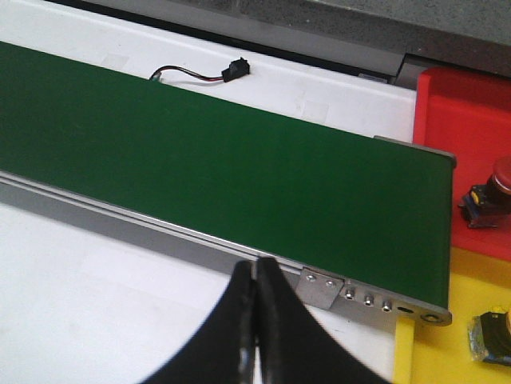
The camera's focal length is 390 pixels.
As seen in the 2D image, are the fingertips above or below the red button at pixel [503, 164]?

below

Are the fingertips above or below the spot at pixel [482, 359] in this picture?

above

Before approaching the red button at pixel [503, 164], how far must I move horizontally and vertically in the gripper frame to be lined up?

22.0 cm right / 3.8 cm down

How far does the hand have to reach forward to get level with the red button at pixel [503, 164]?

24.3 cm

